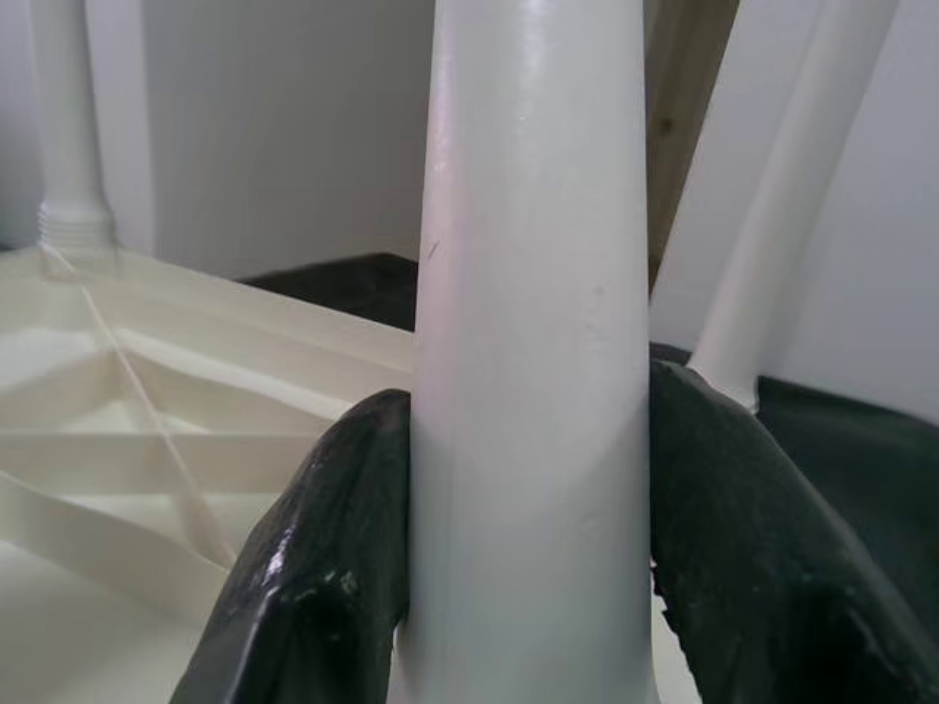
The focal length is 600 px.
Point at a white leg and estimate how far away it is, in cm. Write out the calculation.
Pixel: (530, 509)
Edge pixels: (418, 352), (646, 352)
Span in the image = 646 - 418 = 228 px
Real span ≈ 3.1 cm
Distance = focal length · real span / span in the image = 600 · 3.1 / 228 = 8.2 cm
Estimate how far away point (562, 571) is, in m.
0.07
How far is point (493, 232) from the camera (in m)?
0.08
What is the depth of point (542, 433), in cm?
7.6
